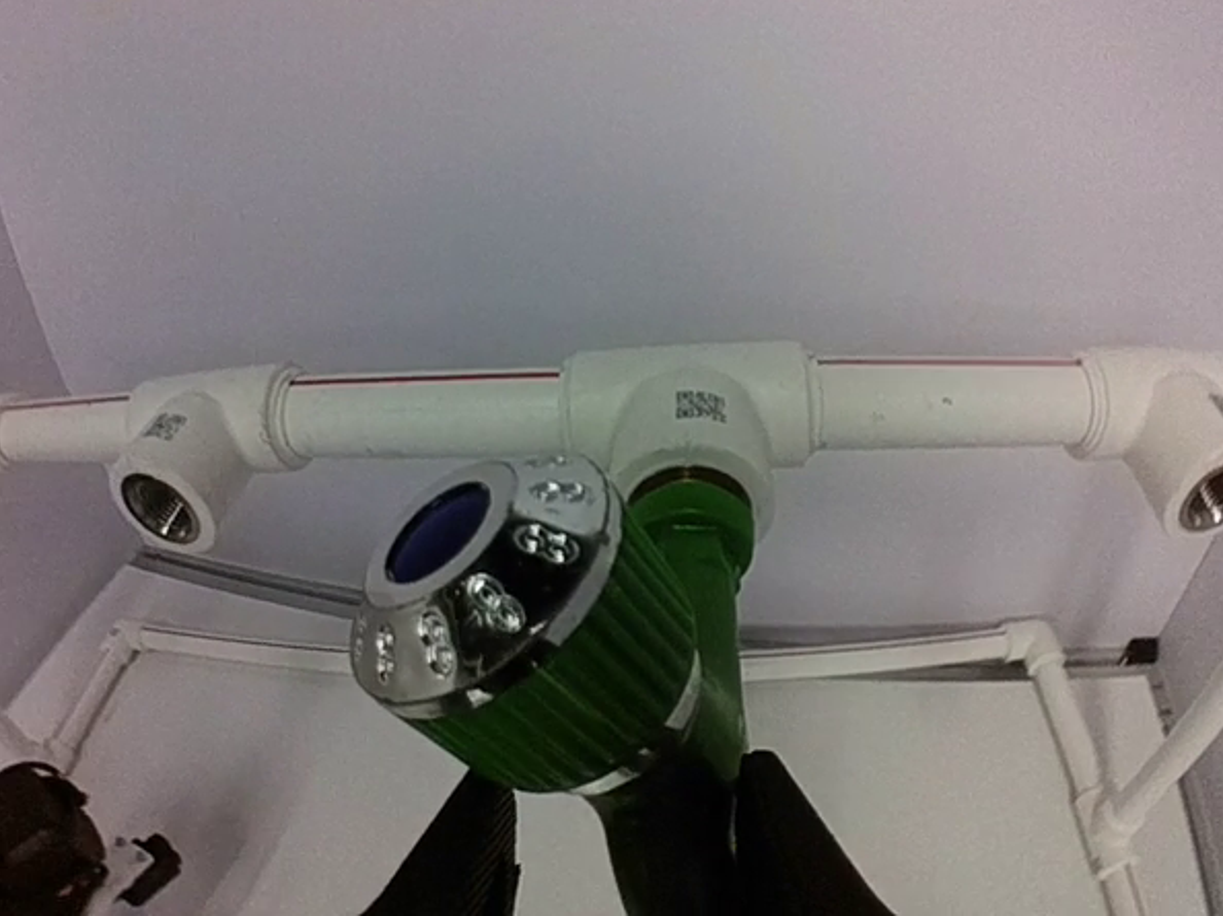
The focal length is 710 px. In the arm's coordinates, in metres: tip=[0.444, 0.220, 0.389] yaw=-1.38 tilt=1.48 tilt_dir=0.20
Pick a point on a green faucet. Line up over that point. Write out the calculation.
Green faucet: at (579, 649)
Going straight down, the gripper lands at: (642, 778)
Offset right in the image ≈ -0.004 m
Offset up in the image ≈ -0.004 m
Image right, in the arm's axes = (cos(yaw), sin(yaw)) = (cos(-1.38), sin(-1.38)) = (0.190, -0.982)
Image up, in the arm's axes = (-sin(yaw), cos(yaw)) = (0.982, 0.190)
Move = offset right * image right + offset up * image up = -0.004 * (0.190, -0.982) + (-0.004) * (0.982, 0.190) = (-0.005, 0.003) m
New position = tip + move = (0.444, 0.220) + (-0.005, 0.003) = (0.439, 0.223) m
Length of the move = sqrt((-0.005)^2 + 0.003^2) = 0.006 m
Lined up before moving (within 0.02 m)? 0.006 < 0.02, so yes
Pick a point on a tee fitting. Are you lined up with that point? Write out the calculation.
Tee fitting: at (694, 408)
Going straight down, the gripper lands at: (642, 778)
Offset right in the image ≈ 0.014 m
Offset up in the image ≈ 0.084 m
Image right, in the arm's axes = (cos(yaw), sin(yaw)) = (cos(-1.38), sin(-1.38)) = (0.190, -0.982)
Image up, in the arm's axes = (-sin(yaw), cos(yaw)) = (0.982, 0.190)
Move = offset right * image right + offset up * image up = 0.014 * (0.190, -0.982) + 0.084 * (0.982, 0.190) = (0.085, 0.002) m
New position = tip + move = (0.444, 0.220) + (0.085, 0.002) = (0.529, 0.222) m
Length of the move = sqrt(0.085^2 + 0.002^2) = 0.085 m
Lined up (within 0.02 m)? 0.085 >= 0.02, so no
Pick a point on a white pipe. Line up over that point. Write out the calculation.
White pipe: at (416, 416)
Going straight down, the gripper lands at: (642, 778)
Offset right in the image ≈ -0.059 m
Offset up in the image ≈ 0.106 m
Image right, in the arm's axes = (cos(yaw), sin(yaw)) = (cos(-1.38), sin(-1.38)) = (0.190, -0.982)
Image up, in the arm's axes = (-sin(yaw), cos(yaw)) = (0.982, 0.190)
Move = offset right * image right + offset up * image up = -0.059 * (0.190, -0.982) + 0.106 * (0.982, 0.190) = (0.093, 0.078) m
New position = tip + move = (0.444, 0.220) + (0.093, 0.078) = (0.537, 0.298) m
Length of the move = sqrt(0.093^2 + 0.078^2) = 0.121 m
Lined up before moving (within 0.02 m)? 0.121 >= 0.02, so no
